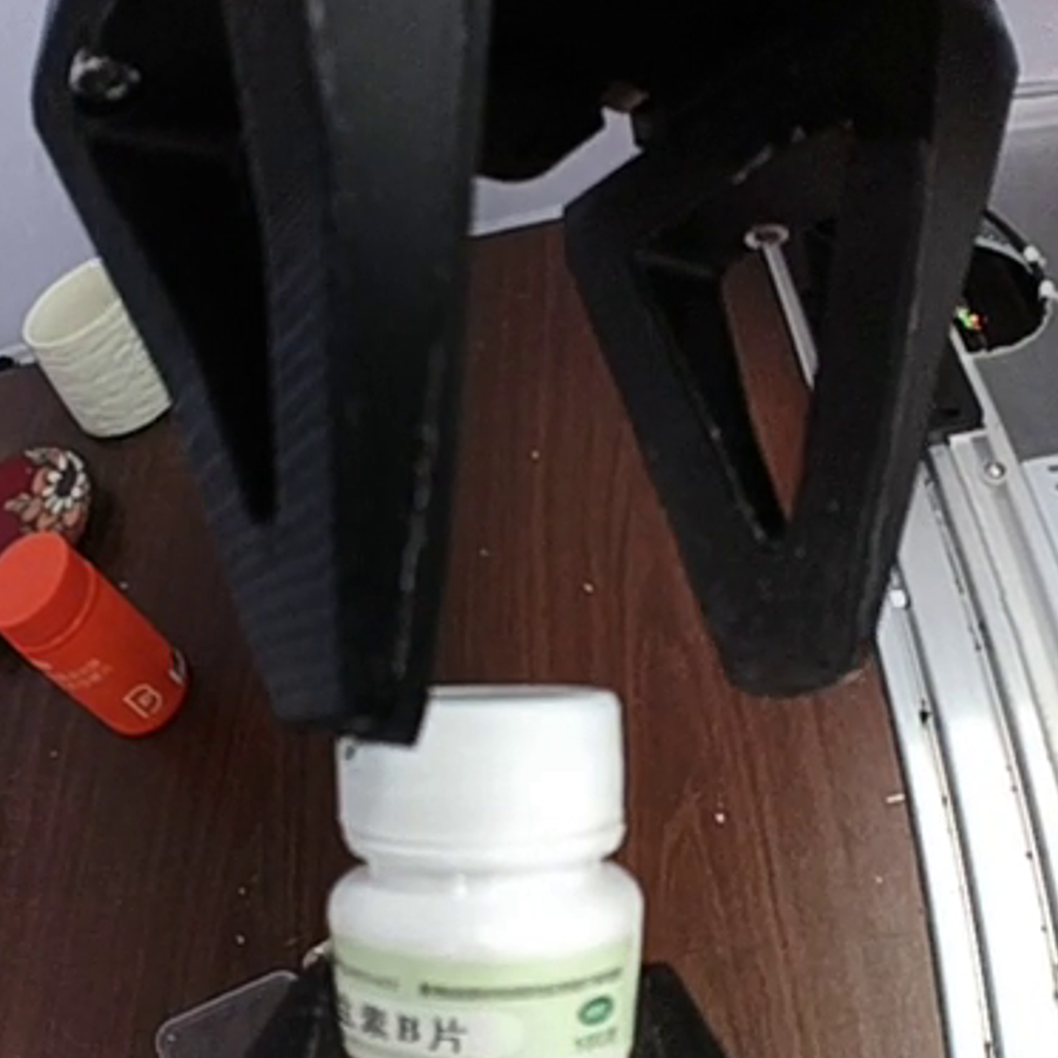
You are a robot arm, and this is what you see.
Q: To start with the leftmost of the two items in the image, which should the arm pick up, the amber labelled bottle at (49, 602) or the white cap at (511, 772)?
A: The amber labelled bottle.
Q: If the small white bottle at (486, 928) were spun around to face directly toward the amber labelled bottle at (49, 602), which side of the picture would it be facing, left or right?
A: Left.
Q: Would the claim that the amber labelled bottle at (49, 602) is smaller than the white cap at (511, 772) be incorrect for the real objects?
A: Yes.
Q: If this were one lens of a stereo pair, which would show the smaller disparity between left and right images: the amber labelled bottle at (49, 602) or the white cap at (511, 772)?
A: The amber labelled bottle.
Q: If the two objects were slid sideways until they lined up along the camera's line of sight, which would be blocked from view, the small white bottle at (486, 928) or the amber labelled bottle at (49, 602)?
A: The amber labelled bottle.
